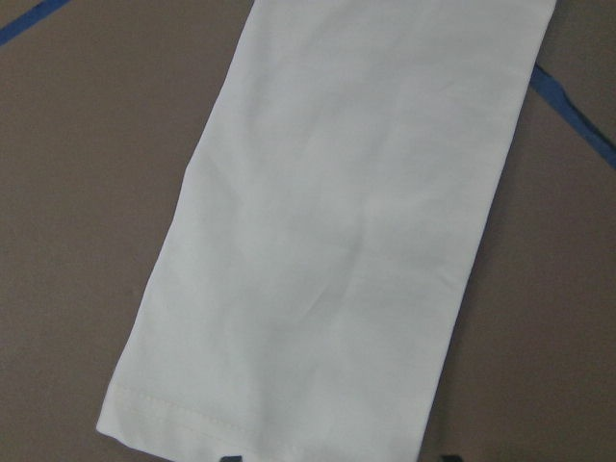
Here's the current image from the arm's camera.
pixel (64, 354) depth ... 18.6 centimetres
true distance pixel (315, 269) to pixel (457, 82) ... 10.2 centimetres
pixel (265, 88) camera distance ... 20.5 centimetres
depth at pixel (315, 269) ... 18.0 centimetres
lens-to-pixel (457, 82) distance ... 19.3 centimetres
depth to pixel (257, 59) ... 20.9 centimetres
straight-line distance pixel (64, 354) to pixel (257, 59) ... 15.5 centimetres
